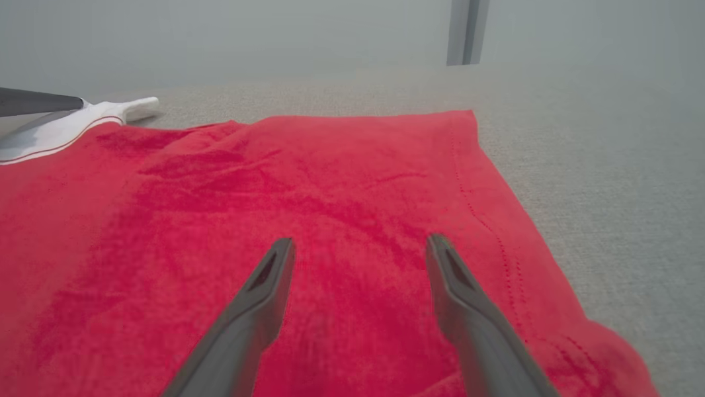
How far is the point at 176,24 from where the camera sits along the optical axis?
58.7 centimetres

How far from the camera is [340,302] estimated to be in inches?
4.78

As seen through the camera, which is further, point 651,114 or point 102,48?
point 102,48

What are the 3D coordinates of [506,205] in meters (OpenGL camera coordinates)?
(0.077, -0.004, -0.162)

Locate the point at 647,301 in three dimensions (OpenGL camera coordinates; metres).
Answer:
(0.118, -0.041, -0.124)

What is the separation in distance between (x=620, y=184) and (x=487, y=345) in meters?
0.167

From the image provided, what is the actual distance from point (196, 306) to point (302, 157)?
9.2 cm

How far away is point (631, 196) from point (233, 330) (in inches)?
7.98

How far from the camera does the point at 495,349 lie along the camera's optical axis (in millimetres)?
65

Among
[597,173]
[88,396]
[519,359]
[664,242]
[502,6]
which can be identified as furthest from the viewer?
[502,6]

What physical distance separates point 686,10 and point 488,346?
80.5cm

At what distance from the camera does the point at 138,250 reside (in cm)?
14.5

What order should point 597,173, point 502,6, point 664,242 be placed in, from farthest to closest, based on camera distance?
1. point 502,6
2. point 597,173
3. point 664,242

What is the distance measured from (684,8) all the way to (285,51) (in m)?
0.697

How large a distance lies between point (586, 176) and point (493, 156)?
0.169 ft

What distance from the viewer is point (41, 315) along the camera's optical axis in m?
0.123

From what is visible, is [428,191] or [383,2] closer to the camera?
[428,191]

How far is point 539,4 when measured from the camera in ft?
1.828

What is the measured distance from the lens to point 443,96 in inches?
10.84

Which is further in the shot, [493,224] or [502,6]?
[502,6]

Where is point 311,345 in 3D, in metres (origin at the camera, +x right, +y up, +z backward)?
(-0.014, -0.051, -0.110)

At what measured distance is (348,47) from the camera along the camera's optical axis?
0.608m

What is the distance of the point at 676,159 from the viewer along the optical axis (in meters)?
0.192
